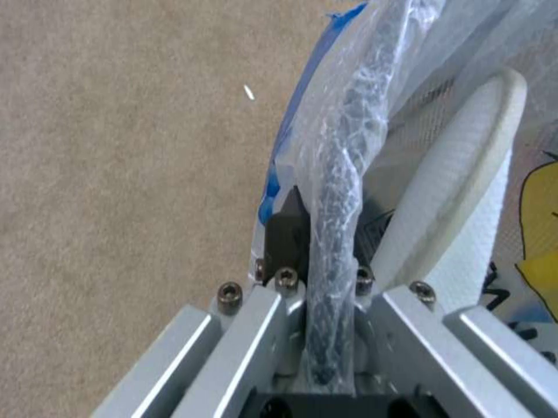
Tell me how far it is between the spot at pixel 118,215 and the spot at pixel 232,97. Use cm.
Around 24.3 cm

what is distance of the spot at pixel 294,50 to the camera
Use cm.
Around 59.4 cm

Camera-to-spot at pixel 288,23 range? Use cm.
Around 61.2 cm

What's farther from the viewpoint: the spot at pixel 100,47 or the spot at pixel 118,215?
The spot at pixel 100,47

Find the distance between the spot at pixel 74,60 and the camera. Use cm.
Around 47.7 cm

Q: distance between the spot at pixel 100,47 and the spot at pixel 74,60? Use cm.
Around 4.5 cm

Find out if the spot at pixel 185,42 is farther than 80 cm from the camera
No

